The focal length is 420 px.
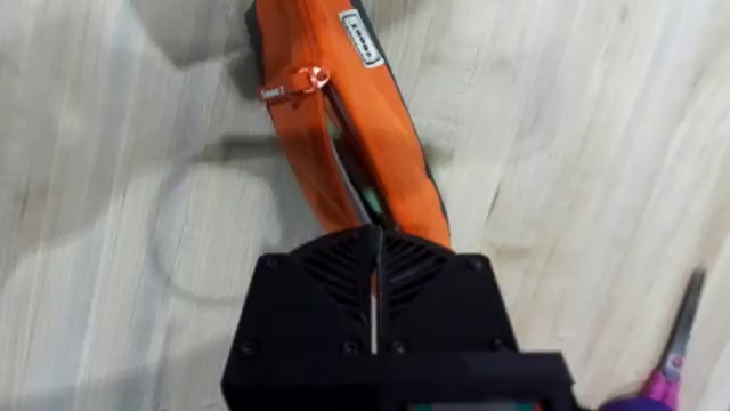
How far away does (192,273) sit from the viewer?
0.320 m

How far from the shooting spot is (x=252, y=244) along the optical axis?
0.322 m

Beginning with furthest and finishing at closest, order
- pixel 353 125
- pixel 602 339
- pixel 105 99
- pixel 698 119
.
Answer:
pixel 602 339 → pixel 698 119 → pixel 105 99 → pixel 353 125

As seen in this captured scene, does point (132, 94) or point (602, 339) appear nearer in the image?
point (132, 94)

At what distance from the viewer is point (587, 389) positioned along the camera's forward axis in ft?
1.292

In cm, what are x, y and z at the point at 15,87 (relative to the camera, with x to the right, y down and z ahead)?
(-23.7, -7.5, 27.9)

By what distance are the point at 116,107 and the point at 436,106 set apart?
22.9 cm

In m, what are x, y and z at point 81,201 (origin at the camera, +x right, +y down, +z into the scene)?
(-0.207, 0.001, 0.298)

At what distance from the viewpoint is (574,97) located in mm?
335

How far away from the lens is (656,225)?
1.211ft

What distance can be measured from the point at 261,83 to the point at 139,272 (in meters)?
0.169

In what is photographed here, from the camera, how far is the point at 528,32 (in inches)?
12.60

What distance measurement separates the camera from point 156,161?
30.0 centimetres

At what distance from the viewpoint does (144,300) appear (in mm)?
319

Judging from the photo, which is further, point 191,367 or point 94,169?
point 191,367

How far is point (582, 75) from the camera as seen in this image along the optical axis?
1.092ft

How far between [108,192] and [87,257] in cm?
5.2

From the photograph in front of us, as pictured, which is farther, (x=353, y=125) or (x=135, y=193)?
(x=135, y=193)

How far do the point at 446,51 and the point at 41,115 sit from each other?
288 mm

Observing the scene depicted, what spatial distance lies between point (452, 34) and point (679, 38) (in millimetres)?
192

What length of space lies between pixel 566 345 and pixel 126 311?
374mm

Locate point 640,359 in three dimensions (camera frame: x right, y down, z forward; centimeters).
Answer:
(25.7, 15.2, 39.5)

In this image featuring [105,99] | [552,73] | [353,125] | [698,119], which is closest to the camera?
[353,125]
